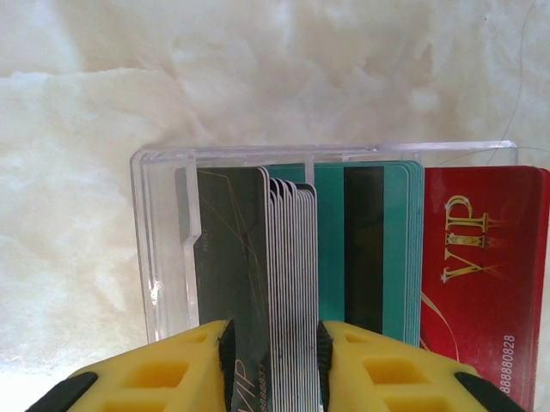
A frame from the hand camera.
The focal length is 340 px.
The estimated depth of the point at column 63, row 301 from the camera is 5.0 in.
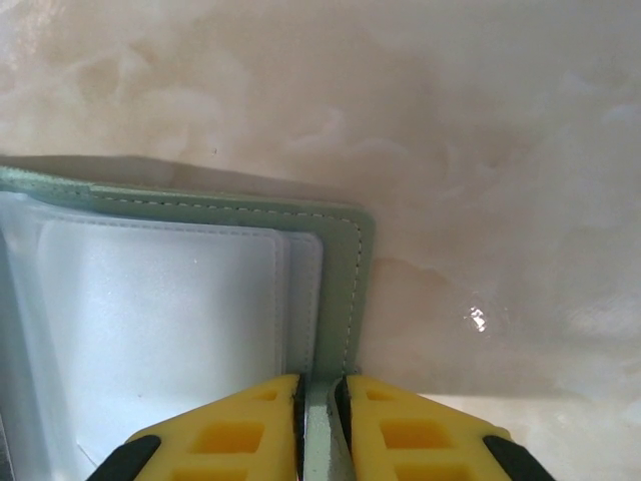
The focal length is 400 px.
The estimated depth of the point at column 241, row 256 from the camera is 3.4 in.
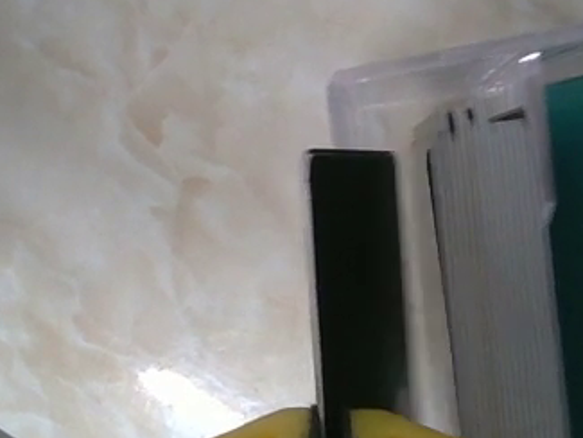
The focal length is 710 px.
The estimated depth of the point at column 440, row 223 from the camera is 5.9 in.
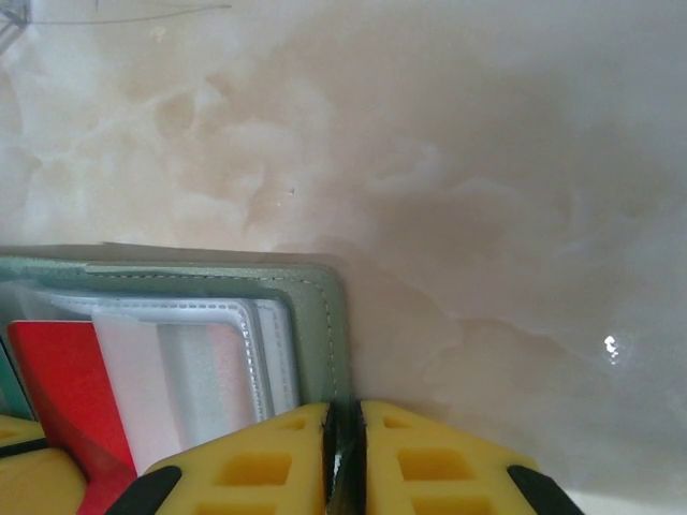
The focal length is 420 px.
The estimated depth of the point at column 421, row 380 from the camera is 3.4 in.
